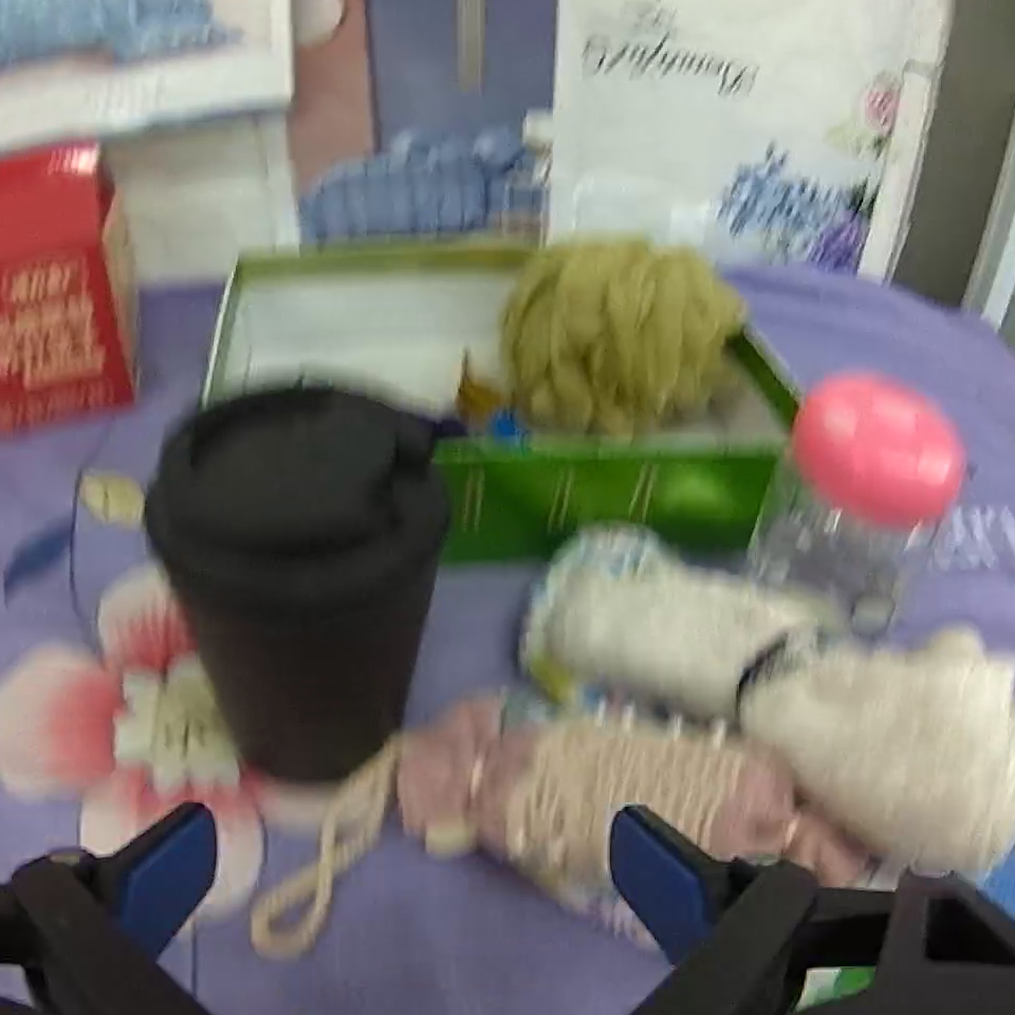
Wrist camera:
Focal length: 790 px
- true width of the black cup: 7.8 cm
- the green box distance from viewpoint: 46.9 cm
- estimated depth of the black cup: 19.0 cm
